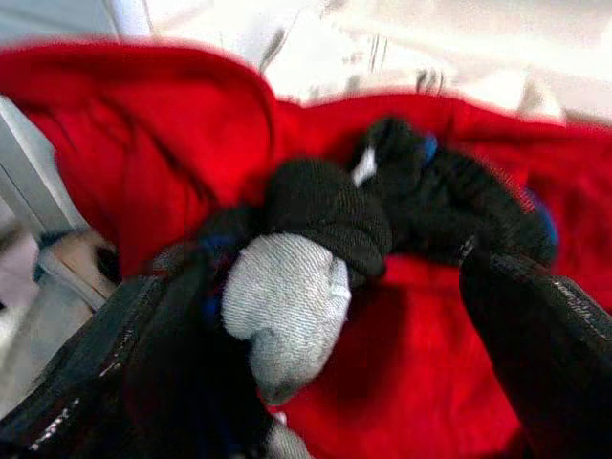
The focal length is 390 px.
1. What's the depth to the red garment at column 125, row 143?
roughly 13.5 cm
2. Answer this for the image: the spot at column 128, row 110 closer to the camera than the spot at column 328, row 220?
no
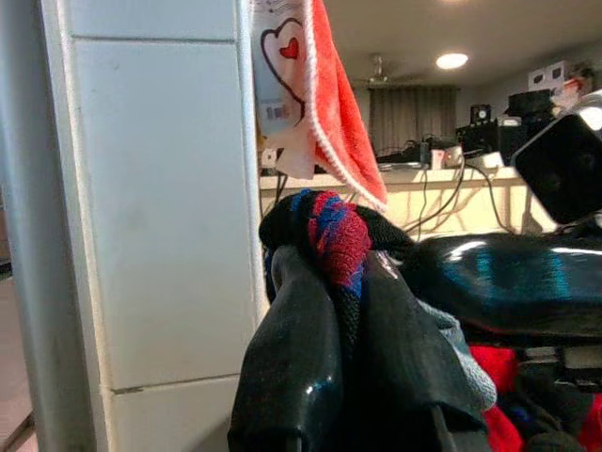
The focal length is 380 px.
3. What's the depth to the sock at column 331, row 234?
roughly 8.0 cm
4. Answer this for the image: the spot at column 15, row 15 closer to the camera than the spot at column 561, row 177?
no
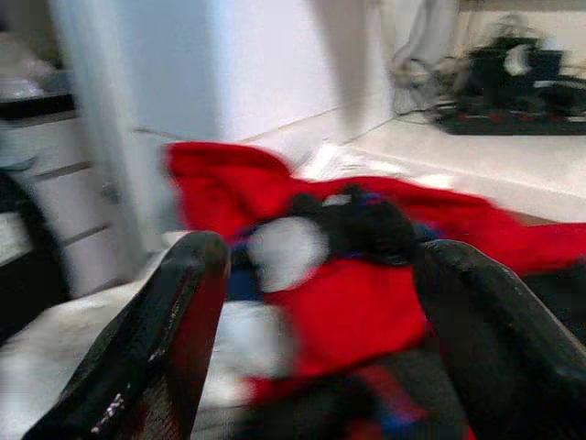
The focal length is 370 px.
5. What's the depth to the spot at column 423, row 271?
roughly 9.6 cm
6. Answer this for the image: the spot at column 455, row 273 closer to the camera than the red garment at column 229, row 189?
yes
